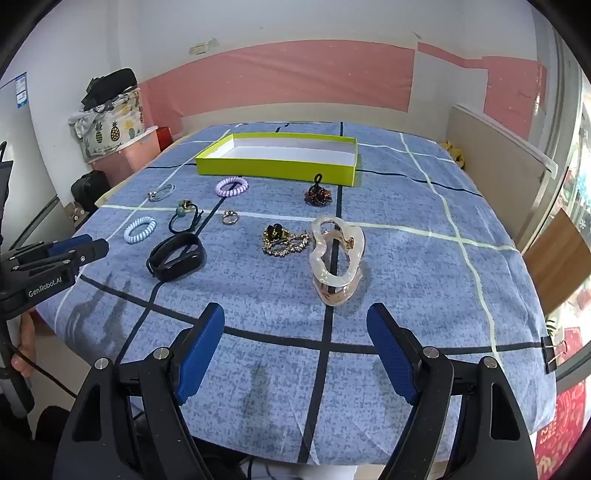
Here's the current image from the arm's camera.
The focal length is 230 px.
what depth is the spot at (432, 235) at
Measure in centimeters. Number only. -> 25
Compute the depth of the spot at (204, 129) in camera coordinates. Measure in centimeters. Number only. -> 64
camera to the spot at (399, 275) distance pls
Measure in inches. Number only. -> 8
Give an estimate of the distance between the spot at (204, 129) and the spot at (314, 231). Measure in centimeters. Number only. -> 65
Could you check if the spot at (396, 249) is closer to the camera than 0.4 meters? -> Yep
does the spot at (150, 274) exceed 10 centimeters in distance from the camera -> Yep
